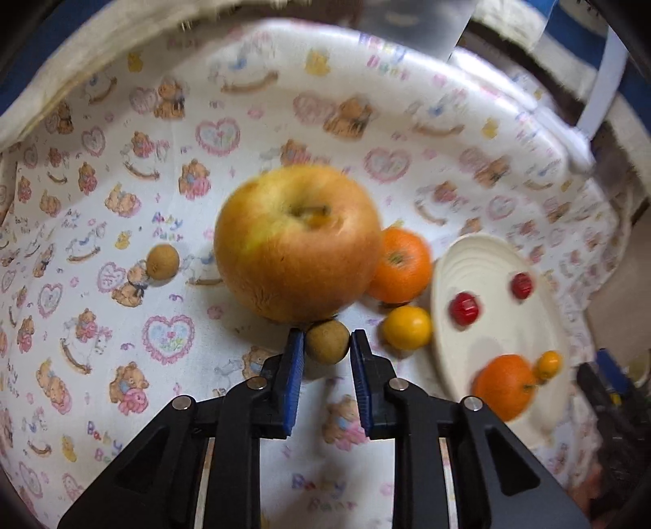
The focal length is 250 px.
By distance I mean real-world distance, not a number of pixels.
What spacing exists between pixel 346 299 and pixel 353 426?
0.08m

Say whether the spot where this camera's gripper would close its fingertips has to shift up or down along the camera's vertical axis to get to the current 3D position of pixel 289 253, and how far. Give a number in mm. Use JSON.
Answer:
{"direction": "up", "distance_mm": 41}

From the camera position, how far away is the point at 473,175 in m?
0.18

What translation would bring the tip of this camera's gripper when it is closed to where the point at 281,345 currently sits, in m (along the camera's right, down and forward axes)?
(-0.025, 0.009, 0.012)

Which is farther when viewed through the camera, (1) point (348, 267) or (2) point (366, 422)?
(1) point (348, 267)

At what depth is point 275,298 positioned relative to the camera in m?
0.10

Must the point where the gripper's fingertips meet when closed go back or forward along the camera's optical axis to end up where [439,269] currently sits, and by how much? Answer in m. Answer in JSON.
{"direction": "forward", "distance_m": 0.034}

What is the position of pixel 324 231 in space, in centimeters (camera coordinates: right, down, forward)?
(0.0, -1.6, 9.6)

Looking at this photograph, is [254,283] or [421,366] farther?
[421,366]

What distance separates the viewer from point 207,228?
176 mm

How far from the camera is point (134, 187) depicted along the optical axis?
0.17 meters

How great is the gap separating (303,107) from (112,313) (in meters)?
0.19

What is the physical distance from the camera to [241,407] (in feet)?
0.21

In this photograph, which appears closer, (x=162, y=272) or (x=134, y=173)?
(x=162, y=272)

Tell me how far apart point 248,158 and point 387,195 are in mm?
118

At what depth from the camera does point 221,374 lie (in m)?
0.12

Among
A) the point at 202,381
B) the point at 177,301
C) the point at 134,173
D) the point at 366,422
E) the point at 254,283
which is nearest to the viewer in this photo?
the point at 366,422

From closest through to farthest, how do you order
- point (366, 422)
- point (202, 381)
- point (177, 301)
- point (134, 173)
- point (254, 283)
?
1. point (366, 422)
2. point (254, 283)
3. point (202, 381)
4. point (177, 301)
5. point (134, 173)

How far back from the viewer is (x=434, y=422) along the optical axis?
0.06 m

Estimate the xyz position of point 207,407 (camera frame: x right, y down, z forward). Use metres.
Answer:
(-0.038, 0.045, 0.067)

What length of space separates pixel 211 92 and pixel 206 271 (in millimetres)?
125

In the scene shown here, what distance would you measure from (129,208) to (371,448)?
261 mm

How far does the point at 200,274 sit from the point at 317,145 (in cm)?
12.3

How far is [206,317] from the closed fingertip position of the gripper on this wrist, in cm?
7.3

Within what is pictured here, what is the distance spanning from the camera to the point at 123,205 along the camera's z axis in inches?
6.55

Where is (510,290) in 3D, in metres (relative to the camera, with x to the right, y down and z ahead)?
(0.191, 0.020, 0.204)

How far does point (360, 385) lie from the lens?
83 mm
